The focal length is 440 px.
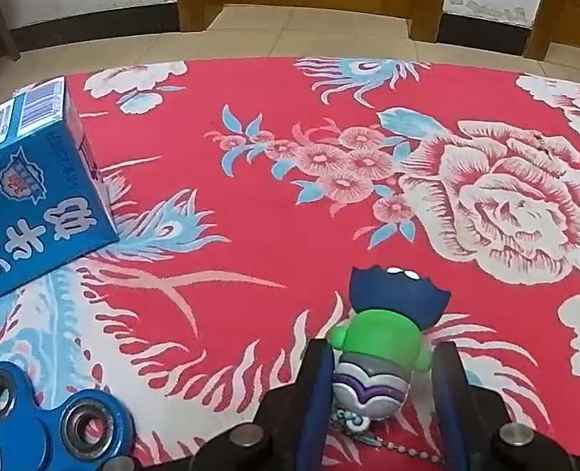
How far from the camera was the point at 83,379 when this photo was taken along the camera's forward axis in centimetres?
13.8

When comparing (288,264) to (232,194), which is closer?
(288,264)

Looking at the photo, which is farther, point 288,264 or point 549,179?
point 549,179

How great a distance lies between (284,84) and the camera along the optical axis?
247 millimetres

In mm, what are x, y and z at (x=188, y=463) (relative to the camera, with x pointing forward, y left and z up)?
(80, 23, -46)

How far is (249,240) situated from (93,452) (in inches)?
3.91

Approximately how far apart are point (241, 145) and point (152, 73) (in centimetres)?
11.0

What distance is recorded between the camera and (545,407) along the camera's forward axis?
0.389 ft

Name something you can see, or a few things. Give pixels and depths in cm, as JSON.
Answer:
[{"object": "blue fidget spinner", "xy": [45, 446], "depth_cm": 11.2}, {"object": "red flowered tablecloth", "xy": [463, 126], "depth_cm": 21.6}]

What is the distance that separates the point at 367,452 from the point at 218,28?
1694 millimetres

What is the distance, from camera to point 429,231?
0.170 m

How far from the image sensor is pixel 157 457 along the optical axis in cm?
12.0

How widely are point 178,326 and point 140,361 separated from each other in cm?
1.9

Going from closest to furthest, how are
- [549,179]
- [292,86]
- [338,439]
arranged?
[338,439] < [549,179] < [292,86]

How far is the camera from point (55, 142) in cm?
13.3

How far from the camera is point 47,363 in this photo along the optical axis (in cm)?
14.2

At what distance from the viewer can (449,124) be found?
0.712 ft

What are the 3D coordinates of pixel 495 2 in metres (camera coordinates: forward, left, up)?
(1.268, -0.689, 0.847)
